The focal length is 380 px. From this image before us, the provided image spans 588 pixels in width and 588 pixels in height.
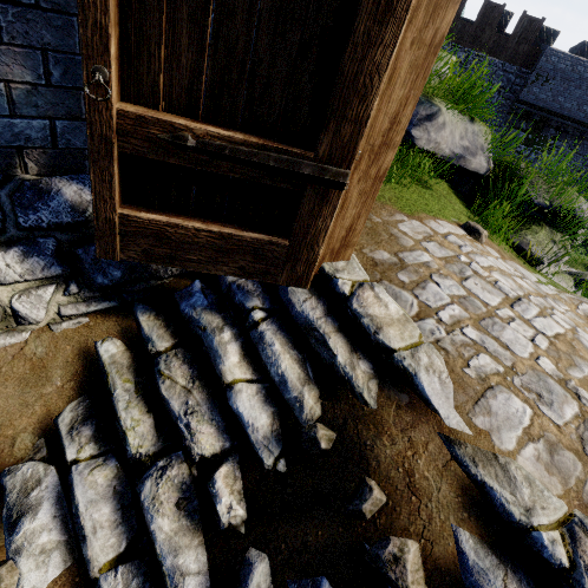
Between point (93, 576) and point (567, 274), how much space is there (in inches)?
367

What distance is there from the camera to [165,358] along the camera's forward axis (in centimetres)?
260

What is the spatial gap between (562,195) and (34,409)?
689 cm

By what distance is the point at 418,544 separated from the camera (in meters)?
1.86

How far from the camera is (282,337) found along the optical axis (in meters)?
2.68

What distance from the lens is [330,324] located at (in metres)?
2.67

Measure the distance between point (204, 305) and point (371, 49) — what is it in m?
1.94

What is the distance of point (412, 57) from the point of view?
78.3 inches

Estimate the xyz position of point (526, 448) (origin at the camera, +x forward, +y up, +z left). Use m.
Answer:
(2.21, -0.90, -1.37)

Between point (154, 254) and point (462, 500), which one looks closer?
point (462, 500)

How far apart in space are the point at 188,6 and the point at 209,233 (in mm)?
1101

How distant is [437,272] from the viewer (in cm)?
336

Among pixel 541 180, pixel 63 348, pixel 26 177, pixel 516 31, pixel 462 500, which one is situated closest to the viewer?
pixel 462 500

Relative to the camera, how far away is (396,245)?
352 centimetres

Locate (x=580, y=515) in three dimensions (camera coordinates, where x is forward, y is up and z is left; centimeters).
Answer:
(197, -116, -150)

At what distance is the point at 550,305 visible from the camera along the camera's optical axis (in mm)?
3773

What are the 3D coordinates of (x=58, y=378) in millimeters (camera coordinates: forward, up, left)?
(2579, -547, 1538)

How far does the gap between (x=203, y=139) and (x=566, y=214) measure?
6341mm

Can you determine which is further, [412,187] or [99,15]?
[412,187]

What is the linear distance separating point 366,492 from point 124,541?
1331mm

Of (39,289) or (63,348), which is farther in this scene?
(63,348)

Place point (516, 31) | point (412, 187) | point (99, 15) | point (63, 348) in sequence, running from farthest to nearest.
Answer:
point (516, 31) → point (412, 187) → point (63, 348) → point (99, 15)

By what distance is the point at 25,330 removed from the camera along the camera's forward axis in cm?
254
